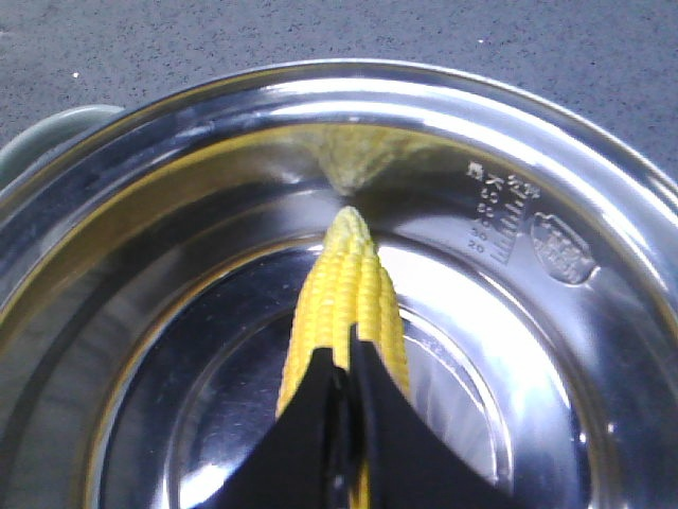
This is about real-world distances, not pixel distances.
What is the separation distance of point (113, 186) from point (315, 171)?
7.3 cm

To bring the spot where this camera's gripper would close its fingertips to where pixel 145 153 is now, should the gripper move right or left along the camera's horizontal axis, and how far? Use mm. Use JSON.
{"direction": "left", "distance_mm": 70}

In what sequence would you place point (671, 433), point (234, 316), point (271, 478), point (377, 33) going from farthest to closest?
point (377, 33)
point (234, 316)
point (671, 433)
point (271, 478)

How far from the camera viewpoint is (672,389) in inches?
5.52

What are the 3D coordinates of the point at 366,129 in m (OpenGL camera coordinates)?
(0.011, 0.041, -0.188)

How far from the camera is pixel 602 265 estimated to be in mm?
159

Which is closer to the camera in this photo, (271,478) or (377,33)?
(271,478)

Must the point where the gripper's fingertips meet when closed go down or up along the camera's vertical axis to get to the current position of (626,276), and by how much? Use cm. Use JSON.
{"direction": "up", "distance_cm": 2.2}

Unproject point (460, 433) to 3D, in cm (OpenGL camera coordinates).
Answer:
(5.1, -7.8, -21.4)

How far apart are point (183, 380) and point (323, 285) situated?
99 mm

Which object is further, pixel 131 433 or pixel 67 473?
pixel 131 433

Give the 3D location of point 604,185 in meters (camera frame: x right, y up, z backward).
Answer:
(0.079, 0.017, -0.155)

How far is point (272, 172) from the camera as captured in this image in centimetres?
20.5

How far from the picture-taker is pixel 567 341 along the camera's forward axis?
183 mm

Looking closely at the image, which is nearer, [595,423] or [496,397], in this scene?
[595,423]

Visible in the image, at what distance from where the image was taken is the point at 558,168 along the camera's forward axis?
162 mm

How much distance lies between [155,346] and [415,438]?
164 mm

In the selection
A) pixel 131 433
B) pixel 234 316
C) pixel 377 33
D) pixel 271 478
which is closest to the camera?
pixel 271 478

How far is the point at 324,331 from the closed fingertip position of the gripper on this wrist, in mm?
24

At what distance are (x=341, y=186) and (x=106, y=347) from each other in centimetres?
10.9

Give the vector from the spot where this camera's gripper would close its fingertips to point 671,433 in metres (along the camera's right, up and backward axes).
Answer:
(0.087, -0.019, -0.024)

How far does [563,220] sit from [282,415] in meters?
0.120

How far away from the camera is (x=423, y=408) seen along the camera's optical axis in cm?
22.0

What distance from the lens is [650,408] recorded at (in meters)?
0.149

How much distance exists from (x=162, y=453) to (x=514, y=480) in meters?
0.136

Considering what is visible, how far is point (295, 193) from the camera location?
21.5 cm

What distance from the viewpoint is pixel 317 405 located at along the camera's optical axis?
0.086 m
